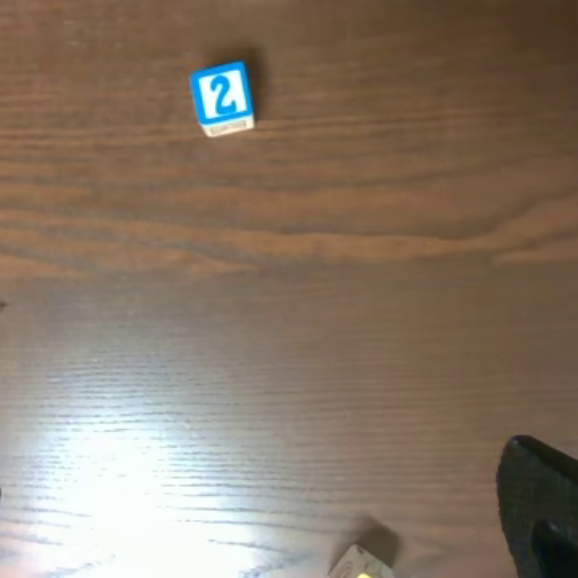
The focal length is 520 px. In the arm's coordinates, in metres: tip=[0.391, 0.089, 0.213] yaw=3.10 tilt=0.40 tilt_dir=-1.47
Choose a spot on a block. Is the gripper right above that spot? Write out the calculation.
Block: at (220, 89)
Going straight down, the gripper lands at: (262, 331)
Error right in the image: about -0.023 m
Error up in the image: about 0.133 m
Image right, in the arm's axes = (cos(yaw), sin(yaw)) = (cos(3.10), sin(3.10)) = (-0.999, 0.042)
Image up, in the arm's axes = (-sin(yaw), cos(yaw)) = (-0.042, -0.999)
Move = error right * image right + error up * image up = -0.023 * (-0.999, 0.042) + 0.133 * (-0.042, -0.999) = (0.017, -0.134) m
Goal = tip + move = (0.391, 0.089) + (0.017, -0.134) = (0.408, -0.045) m
Distance to move = sqrt(0.017^2 + (-0.134)^2) = 0.135 m
Lined up (within 0.02 m)? 0.135 >= 0.02, so no
